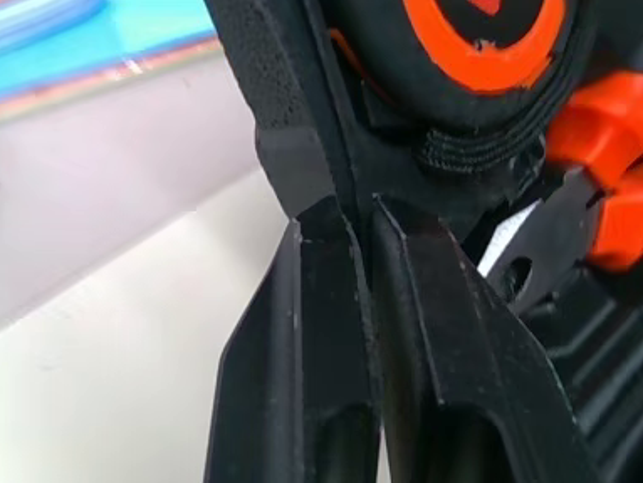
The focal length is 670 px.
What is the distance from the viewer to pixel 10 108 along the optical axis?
0.286 metres

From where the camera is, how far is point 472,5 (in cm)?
9.9

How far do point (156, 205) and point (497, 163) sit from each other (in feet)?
0.473

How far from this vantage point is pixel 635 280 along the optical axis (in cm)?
14.2

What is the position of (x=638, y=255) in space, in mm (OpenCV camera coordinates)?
(68, 3, 144)

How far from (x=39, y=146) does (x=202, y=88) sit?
0.234 feet

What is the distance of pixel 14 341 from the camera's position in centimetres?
18.9

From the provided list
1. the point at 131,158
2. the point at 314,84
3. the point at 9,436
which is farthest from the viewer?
the point at 131,158

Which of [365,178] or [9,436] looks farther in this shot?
[9,436]

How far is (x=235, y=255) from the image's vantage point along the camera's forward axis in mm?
202

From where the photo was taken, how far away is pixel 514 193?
120 mm

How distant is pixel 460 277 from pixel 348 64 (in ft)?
0.119

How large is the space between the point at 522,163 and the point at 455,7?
0.035 meters

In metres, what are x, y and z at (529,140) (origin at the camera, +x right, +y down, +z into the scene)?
(0.036, -0.018, 0.115)

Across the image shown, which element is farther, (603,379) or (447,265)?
(603,379)

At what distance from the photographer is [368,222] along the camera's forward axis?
9.5cm

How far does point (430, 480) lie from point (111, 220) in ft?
0.594

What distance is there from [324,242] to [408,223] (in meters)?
0.013

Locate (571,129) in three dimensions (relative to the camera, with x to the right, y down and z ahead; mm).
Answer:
(49, -22, 131)

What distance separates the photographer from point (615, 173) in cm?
13.5

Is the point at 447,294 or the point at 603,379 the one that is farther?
the point at 603,379

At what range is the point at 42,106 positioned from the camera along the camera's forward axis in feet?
0.935

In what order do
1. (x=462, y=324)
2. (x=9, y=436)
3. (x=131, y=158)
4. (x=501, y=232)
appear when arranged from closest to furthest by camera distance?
(x=462, y=324) → (x=501, y=232) → (x=9, y=436) → (x=131, y=158)
